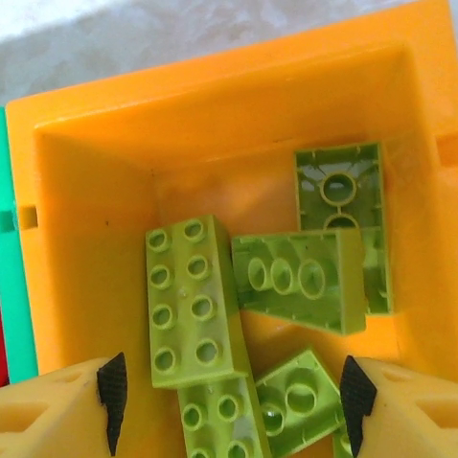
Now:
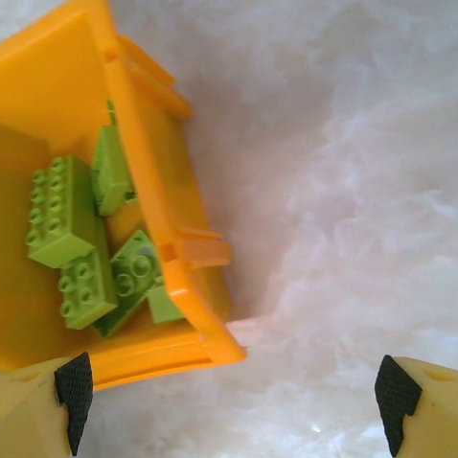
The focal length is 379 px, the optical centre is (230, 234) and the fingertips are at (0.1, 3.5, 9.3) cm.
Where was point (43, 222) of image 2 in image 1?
[175, 330]
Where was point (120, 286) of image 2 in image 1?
[267, 418]
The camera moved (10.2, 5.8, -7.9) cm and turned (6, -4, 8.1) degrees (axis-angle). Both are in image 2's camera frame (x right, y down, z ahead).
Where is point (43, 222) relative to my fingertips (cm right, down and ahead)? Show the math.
Match in image 1: (175, 330)
Lens distortion: small
Corrected for the turn = (175, 330) rotated by (-6, 4, -8.1) degrees = (218, 378)
Disparity in x = 218 - 43 = 175 px
Pixels from centre = 218 - 230 = -12 px
Depth = (focal length · move right - pixels from centre · move ahead) / disparity = (379 · 10.2 - (-12) · (-7.9)) / 175 = (3865.8 - 94.8) / 175 = 3771 / 175 = 21.5 cm
Right of the camera = (x - centre x) · depth / focal length = (43 - 230) · 21.5 / 379 = -10.6 cm
Down from the camera = (y - centre y) · depth / focal length = (222 - 234) · 21.5 / 379 = -0.7 cm
Offset = (right, down, depth) - fingertips = (-10.6, -0.7, 21.5) - (0.1, 3.5, 9.3) = (-10.7, -4.2, 12.2) cm
Would the fingertips close on that exact spot? no
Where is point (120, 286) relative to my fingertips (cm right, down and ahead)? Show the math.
Match in image 1: (267, 418)
Lens distortion: small
Corrected for the turn = (267, 418) rotated by (-6, 4, -8.1) degrees = (327, 463)
Disparity in x = 327 - 120 = 207 px
Pixels from centre = 327 - 230 = 97 px
Depth = (focal length · move right - pixels from centre · move ahead) / disparity = (379 · 10.2 - 97 · (-7.9)) / 207 = (3865.8 - (-766.3)) / 207 = 4632.1 / 207 = 22.4 cm
Right of the camera = (x - centre x) · depth / focal length = (120 - 230) · 22.4 / 379 = -6.5 cm
Down from the camera = (y - centre y) · depth / focal length = (286 - 234) · 22.4 / 379 = 3.1 cm
Offset = (right, down, depth) - fingertips = (-6.5, 3.1, 22.4) - (0.1, 3.5, 9.3) = (-6.6, -0.4, 13.1) cm
Would the fingertips close on that exact spot? no
